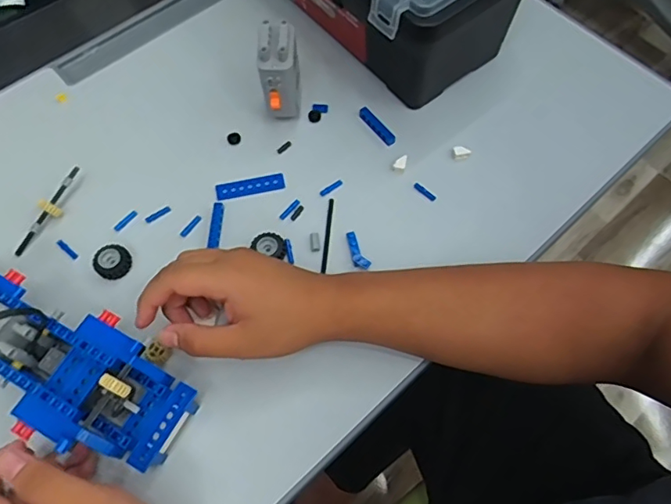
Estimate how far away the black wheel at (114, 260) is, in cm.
44.6
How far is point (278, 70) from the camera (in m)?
0.464
